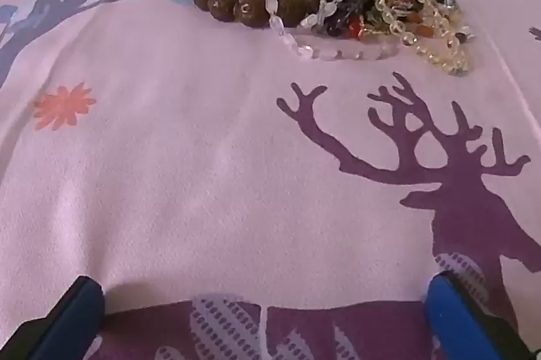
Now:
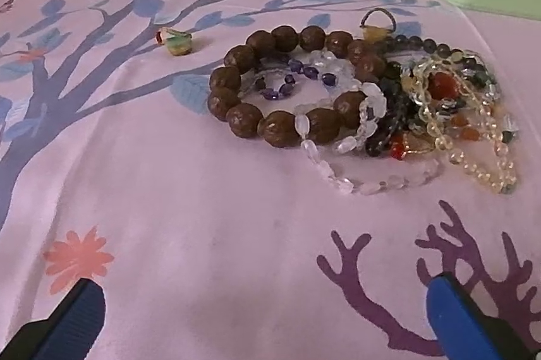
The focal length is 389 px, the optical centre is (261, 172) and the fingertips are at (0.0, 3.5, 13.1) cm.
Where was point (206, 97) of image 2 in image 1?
out of view
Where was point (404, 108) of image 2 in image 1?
[363, 1]
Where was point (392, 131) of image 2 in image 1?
[350, 13]
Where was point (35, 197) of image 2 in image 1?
[31, 66]
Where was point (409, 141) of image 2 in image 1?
[366, 22]
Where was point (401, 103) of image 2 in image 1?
out of view
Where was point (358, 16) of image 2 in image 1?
out of view
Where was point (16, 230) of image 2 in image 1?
[10, 90]
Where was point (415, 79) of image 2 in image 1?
out of view
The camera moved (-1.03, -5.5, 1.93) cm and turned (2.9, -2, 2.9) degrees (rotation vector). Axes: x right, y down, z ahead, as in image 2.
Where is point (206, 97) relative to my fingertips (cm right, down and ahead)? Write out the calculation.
Match in image 1: out of view, so can't triangulate
Depth ≈ 20.8 cm
Right of the camera = (x - centre x) · depth / focal length = (206 - 261) · 20.8 / 389 = -2.9 cm
Down from the camera = (y - centre y) · depth / focal length = (97 - 172) · 20.8 / 389 = -4.0 cm
Offset = (right, down, depth) - fingertips = (-2.9, -4.0, 20.8) - (0.0, 3.5, 13.1) = (-2.9, -7.5, 7.7) cm
Between the fingers? no
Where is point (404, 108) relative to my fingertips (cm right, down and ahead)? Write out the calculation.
Match in image 1: (363, 1)
Lens distortion: too large to triangulate
Depth ≈ 16.8 cm
Right of the camera ≈ 6.6 cm
Down from the camera ≈ -2.9 cm
Offset = (right, down, depth) - fingertips = (6.6, -2.9, 16.8) - (0.0, 3.5, 13.1) = (6.6, -6.4, 3.7) cm
Between the fingers? no
